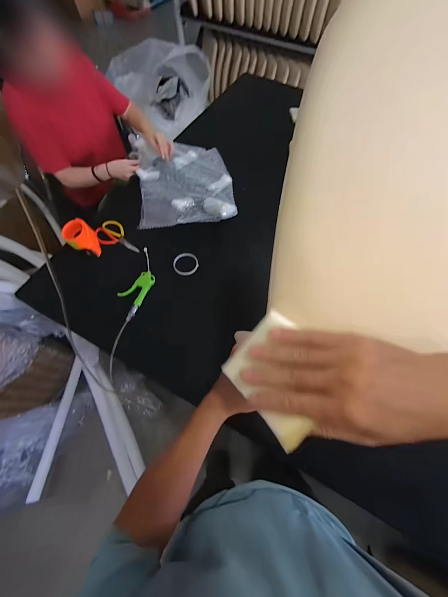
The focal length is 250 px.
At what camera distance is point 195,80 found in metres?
1.529

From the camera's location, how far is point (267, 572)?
27.2cm

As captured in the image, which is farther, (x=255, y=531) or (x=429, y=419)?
(x=255, y=531)

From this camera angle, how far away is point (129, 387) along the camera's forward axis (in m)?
1.228

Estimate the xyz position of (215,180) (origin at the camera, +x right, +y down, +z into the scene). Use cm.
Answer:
(-3.7, -48.6, 102.1)

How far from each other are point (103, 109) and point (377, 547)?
212.6 centimetres

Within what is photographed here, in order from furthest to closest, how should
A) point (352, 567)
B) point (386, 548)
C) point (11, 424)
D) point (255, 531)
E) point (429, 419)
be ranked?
point (386, 548)
point (11, 424)
point (255, 531)
point (352, 567)
point (429, 419)

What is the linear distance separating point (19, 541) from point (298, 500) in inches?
52.91

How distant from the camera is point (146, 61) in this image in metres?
1.512

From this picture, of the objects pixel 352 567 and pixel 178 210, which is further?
pixel 178 210

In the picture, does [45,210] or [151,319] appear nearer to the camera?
[151,319]

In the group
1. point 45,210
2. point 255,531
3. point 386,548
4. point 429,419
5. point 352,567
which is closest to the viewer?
point 429,419

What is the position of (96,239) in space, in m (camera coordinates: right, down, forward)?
(-0.448, -0.208, 0.871)

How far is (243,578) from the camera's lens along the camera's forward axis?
0.264 metres

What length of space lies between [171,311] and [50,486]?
108.3cm

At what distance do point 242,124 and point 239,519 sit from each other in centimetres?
231.5

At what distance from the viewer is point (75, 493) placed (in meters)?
1.182

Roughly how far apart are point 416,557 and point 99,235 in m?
1.733

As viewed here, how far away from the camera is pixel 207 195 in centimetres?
94.0

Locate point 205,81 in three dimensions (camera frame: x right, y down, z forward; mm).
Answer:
(-114, -1324, 1515)

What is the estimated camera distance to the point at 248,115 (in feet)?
6.246

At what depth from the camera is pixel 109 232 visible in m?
0.911

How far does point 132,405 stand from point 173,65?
77.56 inches
